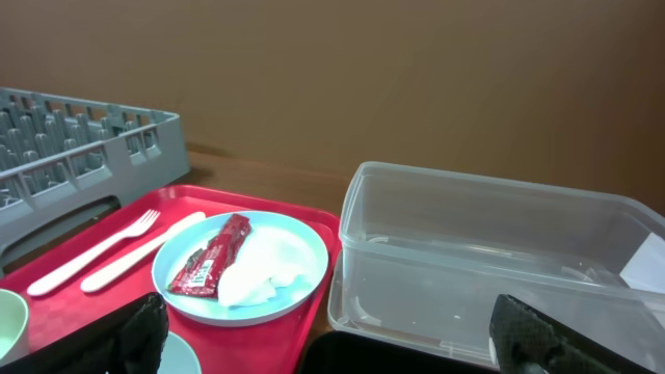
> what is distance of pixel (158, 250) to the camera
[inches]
15.4in
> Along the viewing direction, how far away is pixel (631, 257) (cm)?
35.9cm
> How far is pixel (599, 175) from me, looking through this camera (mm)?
537mm
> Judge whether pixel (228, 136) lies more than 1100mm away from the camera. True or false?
false
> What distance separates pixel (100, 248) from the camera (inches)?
14.9in
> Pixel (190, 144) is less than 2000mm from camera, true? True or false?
true
